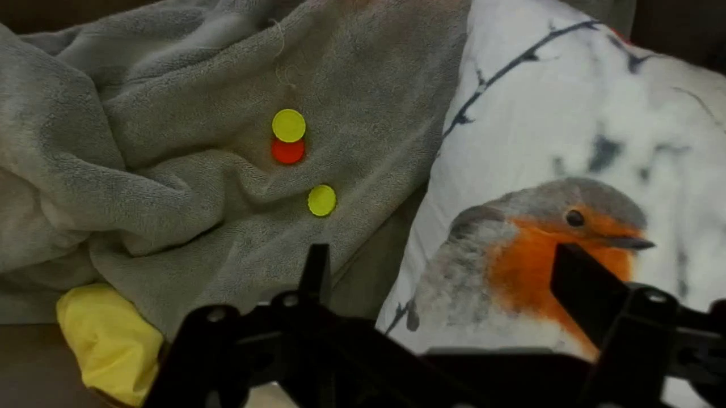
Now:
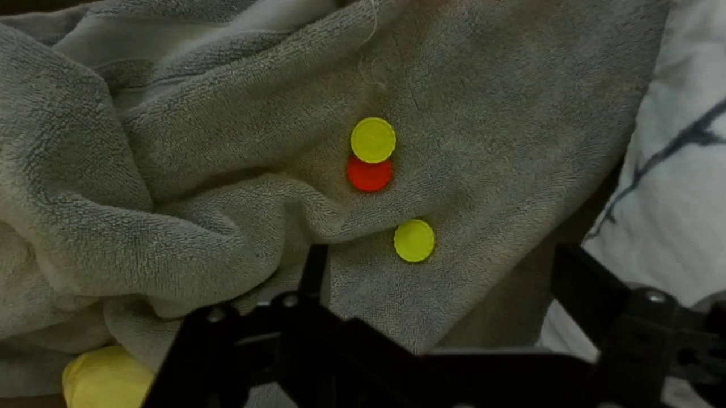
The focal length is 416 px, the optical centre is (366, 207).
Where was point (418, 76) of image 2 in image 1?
[318, 79]
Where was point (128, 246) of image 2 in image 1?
[107, 192]
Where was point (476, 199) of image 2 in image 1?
[364, 169]
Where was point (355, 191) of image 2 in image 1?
[278, 163]
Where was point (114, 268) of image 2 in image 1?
[97, 206]
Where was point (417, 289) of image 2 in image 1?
[319, 233]
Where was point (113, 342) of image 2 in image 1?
[96, 277]
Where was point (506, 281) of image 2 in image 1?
[390, 231]
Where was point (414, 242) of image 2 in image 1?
[322, 201]
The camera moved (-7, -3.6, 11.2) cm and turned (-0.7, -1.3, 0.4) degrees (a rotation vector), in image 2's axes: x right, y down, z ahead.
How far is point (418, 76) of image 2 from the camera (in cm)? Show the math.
Same point in image 1: (318, 79)
Lens distortion: small
Without the rotation = (318, 79) rotated by (0.7, 1.3, -0.4) degrees = (326, 74)
Shift in x = 326 - 418 = -92 px
Pixels from centre = 326 - 366 = -40 px
Depth = (focal length * move right - pixels from centre * move ahead) / shift = (416 * (-7) - (-40) * 11.2) / (-92) = (-2912 - (-448)) / (-92) = -2464 / (-92) = 26.8 cm
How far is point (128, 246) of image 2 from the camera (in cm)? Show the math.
Same point in image 1: (107, 192)
Lens distortion: small
Without the rotation = (107, 192) rotated by (0.7, 1.3, -0.4) degrees = (120, 189)
Shift in y = 189 - 246 = -57 px
Pixels from centre = 189 - 207 = -18 px
Depth = (focal length * move down - pixels from centre * move ahead) / shift = (416 * (-3.6) - (-18) * 11.2) / (-57) = (-1497.6 - (-201.6)) / (-57) = -1296 / (-57) = 22.7 cm
